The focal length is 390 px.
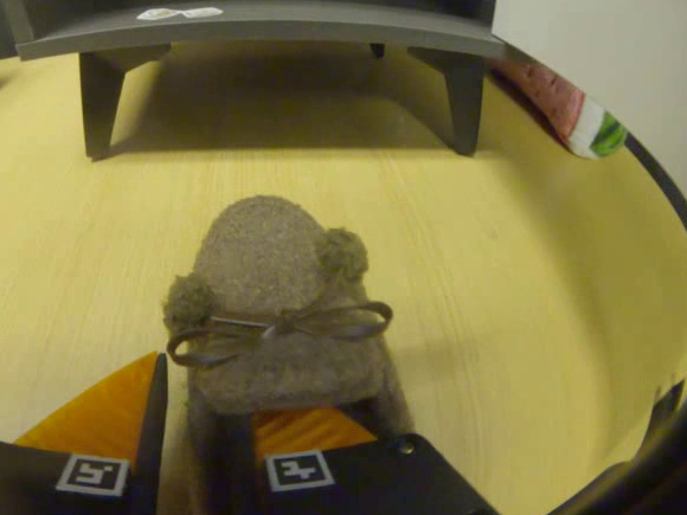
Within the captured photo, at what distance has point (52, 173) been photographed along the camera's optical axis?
24.9 cm

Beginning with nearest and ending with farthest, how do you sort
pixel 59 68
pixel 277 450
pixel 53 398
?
pixel 277 450 < pixel 53 398 < pixel 59 68

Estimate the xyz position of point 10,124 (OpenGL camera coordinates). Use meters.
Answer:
(-0.353, 0.163, -0.282)

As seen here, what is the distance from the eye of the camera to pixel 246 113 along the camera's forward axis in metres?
0.334

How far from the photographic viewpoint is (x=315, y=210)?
0.862ft

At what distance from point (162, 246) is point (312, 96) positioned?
0.249m

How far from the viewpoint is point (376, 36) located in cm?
21.0

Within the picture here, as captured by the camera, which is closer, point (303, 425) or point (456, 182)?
point (303, 425)

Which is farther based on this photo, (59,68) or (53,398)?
(59,68)

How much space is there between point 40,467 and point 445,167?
337mm

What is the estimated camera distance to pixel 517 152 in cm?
36.5

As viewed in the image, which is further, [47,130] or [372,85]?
[372,85]

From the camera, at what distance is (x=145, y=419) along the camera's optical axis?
0.300 feet

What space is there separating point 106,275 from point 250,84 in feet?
0.950

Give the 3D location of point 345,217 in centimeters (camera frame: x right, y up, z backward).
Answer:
(0.2, 3.1, -26.3)

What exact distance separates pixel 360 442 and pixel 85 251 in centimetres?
21.6

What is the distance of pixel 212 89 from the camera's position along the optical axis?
358mm

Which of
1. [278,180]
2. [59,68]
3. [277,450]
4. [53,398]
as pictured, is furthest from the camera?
[59,68]

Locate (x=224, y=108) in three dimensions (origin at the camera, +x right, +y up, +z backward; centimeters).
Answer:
(-10.8, 16.5, -33.5)

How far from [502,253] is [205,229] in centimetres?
21.0

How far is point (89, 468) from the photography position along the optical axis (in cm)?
5.9

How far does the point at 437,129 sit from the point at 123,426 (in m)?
0.370

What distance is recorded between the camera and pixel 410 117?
369 millimetres
